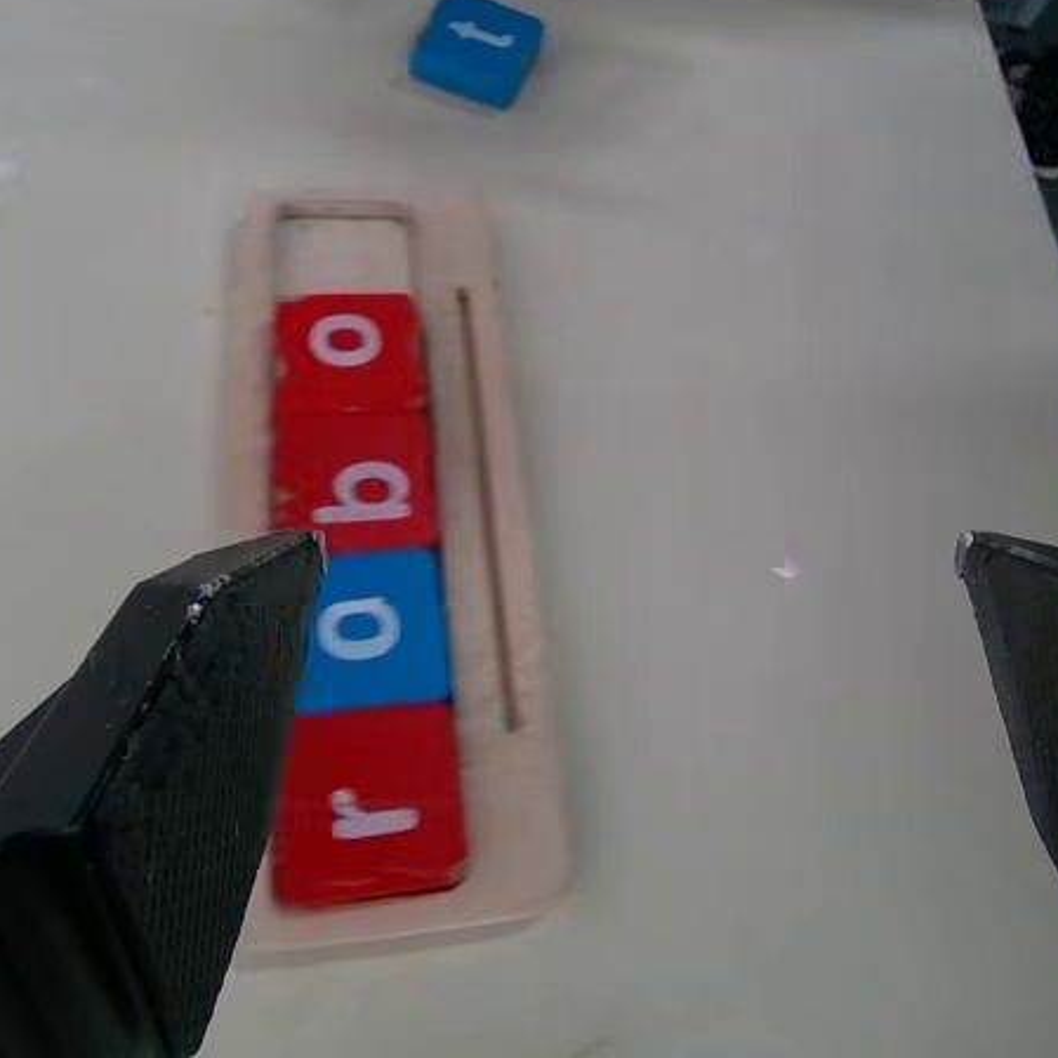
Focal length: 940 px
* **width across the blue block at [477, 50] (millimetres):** 29
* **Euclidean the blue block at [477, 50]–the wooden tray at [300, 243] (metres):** 0.07
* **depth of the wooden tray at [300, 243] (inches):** 9
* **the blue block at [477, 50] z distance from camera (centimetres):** 24
